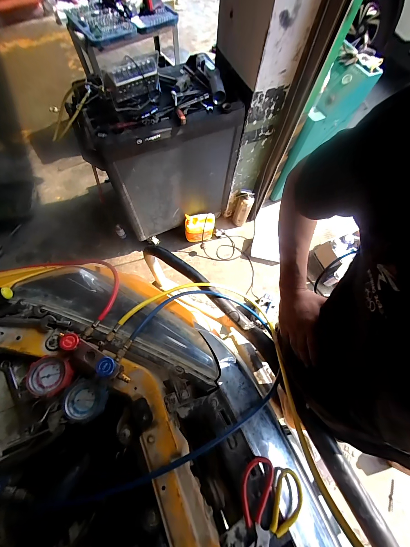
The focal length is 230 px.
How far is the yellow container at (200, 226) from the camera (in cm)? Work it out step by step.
Opposite edges: (184, 227), (214, 227)
Real size ≈ 20.9 cm
Apparent size = 214 - 184 = 30 px
Distance = focal length × real size / apparent size = 230 × 20.9 / 30 = 160.2 cm
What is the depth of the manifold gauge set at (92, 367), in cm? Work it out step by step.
Opposite edges: (31, 364), (102, 413)
Real size ≈ 17.0 cm
Apparent size = √((102 - 31)² + (413 - 364)²) = 86 px
Distance = focal length × real size / apparent size = 230 × 17.0 / 86 = 45.5 cm
